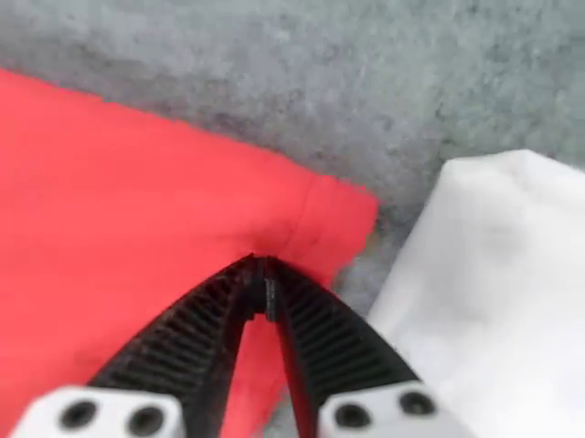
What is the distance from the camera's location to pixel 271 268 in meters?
0.127

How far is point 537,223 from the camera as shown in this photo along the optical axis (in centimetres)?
10.4

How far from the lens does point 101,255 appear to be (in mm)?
133

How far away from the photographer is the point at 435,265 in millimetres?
119

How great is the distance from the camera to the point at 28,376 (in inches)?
5.96

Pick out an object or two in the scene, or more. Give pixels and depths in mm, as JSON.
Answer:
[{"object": "white shirt", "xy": [494, 301], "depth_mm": 113}, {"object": "red shirt", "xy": [119, 211], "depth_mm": 126}]

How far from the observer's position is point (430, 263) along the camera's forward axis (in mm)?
120

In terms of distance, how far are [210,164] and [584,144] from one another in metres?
0.104

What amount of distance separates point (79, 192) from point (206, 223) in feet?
0.126

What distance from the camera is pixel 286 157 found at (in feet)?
0.394

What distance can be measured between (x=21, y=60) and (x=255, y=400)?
0.136 meters

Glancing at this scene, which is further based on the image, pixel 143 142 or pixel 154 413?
pixel 143 142

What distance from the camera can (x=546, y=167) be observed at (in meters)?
0.113

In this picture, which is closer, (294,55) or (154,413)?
(154,413)

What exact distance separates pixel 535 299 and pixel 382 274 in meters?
0.043

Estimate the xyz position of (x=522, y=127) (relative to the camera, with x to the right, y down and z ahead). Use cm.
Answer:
(6.4, -2.4, 11.3)

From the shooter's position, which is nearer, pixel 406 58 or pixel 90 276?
pixel 406 58

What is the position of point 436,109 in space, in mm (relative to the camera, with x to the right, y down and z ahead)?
(40, -28, 112)
